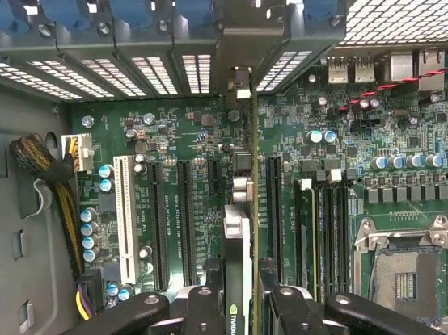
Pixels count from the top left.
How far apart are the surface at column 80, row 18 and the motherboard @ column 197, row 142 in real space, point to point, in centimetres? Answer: 13 cm.
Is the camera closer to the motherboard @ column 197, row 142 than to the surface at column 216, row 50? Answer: No.
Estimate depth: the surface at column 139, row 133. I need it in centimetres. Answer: 22 cm.
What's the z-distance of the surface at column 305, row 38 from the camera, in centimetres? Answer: 11 cm.
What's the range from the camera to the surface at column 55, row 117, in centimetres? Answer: 21 cm.
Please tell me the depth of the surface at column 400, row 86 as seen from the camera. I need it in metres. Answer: 0.21 m.
